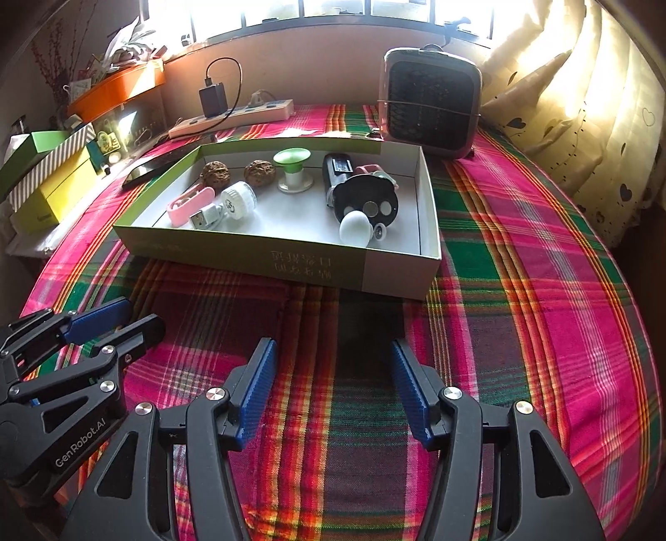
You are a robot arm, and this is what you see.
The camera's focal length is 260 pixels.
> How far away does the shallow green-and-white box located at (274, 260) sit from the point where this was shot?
5.5 inches
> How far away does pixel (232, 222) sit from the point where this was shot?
7.6 inches
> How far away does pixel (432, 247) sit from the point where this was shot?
5.3 inches
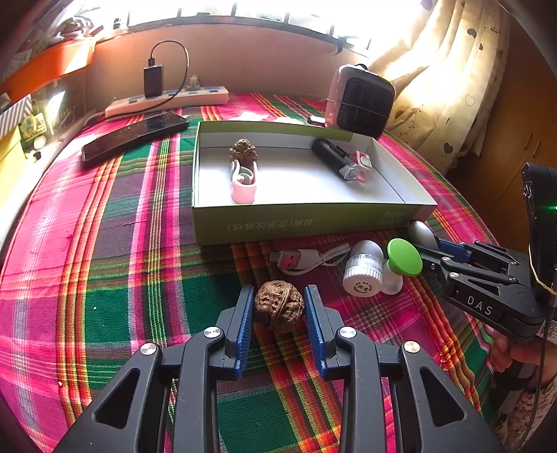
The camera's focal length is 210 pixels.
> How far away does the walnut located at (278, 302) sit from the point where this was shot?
4.1 inches
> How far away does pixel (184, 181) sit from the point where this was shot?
7.3 inches
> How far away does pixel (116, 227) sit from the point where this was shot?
5.4 inches
